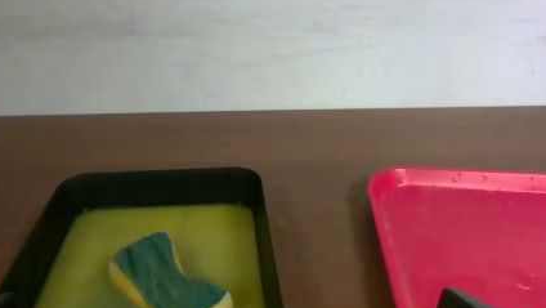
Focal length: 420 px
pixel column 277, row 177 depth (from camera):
466 millimetres
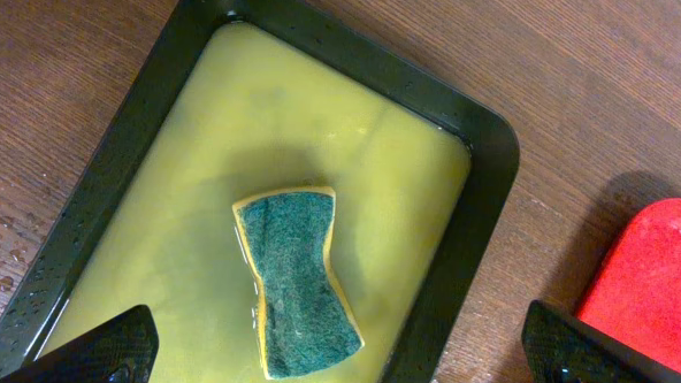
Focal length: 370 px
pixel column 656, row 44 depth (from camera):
277 millimetres
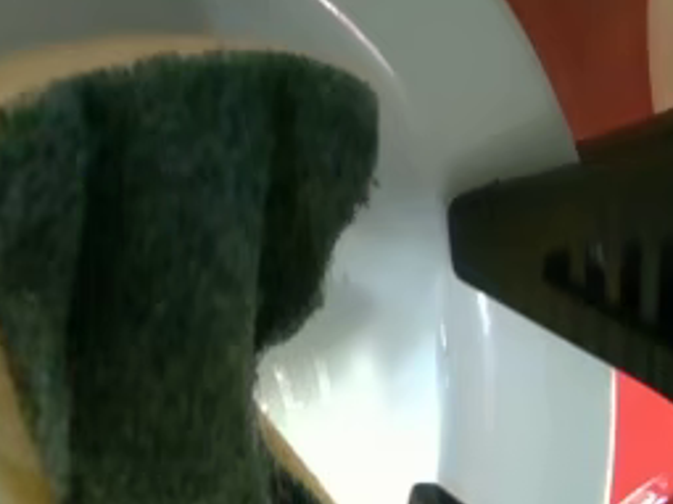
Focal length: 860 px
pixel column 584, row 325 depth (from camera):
134 millimetres
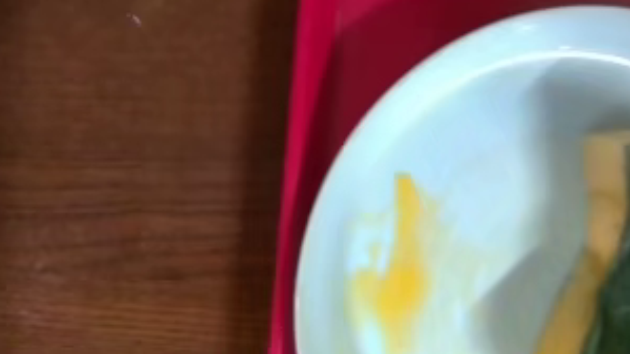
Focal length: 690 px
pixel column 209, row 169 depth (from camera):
222 millimetres
